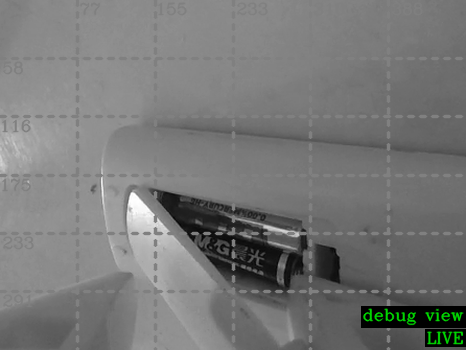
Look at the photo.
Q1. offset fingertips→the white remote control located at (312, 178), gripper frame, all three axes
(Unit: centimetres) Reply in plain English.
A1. To bring the fingertips to the white remote control located at (312, 178), the gripper must move 2.1 centimeters right, 2.7 centimeters up and 0.5 centimeters forward.

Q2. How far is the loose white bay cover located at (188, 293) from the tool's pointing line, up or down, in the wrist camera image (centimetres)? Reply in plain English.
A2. In the gripper's frame, the loose white bay cover located at (188, 293) sits relative to its pointing line, up or down, at 0.2 centimeters down.

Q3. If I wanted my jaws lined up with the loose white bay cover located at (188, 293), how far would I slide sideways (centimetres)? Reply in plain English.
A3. The side-to-side move that centers the gripper on the loose white bay cover located at (188, 293) is 0.6 centimeters left.

